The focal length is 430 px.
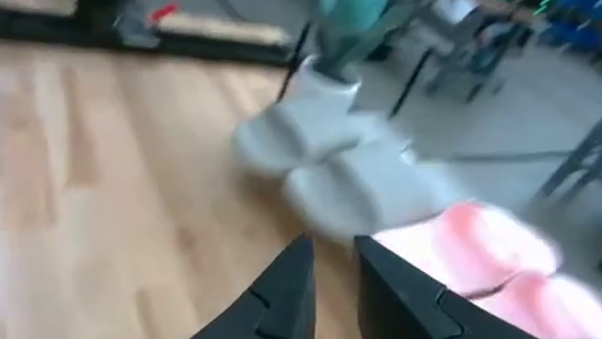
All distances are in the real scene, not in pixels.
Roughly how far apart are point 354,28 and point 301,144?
24.2 centimetres

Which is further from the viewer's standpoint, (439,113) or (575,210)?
(439,113)

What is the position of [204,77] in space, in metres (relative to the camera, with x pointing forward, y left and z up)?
(0.678, 0.152, 0.145)

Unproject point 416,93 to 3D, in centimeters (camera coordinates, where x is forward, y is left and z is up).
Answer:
(355.6, -96.4, 63.0)

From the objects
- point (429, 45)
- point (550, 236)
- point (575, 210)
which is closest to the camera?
point (550, 236)

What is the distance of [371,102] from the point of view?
311.2 cm

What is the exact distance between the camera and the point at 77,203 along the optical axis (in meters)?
0.400

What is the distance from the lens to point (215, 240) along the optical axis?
1.386 feet

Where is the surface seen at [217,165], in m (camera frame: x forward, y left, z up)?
(0.517, 0.100, 0.005)

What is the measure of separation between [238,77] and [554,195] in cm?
288.0

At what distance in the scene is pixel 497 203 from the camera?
2559 millimetres

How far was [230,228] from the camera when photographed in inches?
17.43

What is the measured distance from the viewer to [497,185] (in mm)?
2739

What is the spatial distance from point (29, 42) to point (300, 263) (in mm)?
647

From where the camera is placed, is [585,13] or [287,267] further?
[585,13]

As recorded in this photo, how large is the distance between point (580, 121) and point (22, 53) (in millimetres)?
5253

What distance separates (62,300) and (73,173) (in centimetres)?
15.0

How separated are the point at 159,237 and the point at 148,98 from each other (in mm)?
248

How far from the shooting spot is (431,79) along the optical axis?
11.946 feet

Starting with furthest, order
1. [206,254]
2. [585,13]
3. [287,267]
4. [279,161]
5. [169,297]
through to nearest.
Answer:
[585,13]
[279,161]
[206,254]
[169,297]
[287,267]

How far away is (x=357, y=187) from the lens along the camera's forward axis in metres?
0.424

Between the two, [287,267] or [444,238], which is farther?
[444,238]

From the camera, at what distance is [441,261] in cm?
39.8
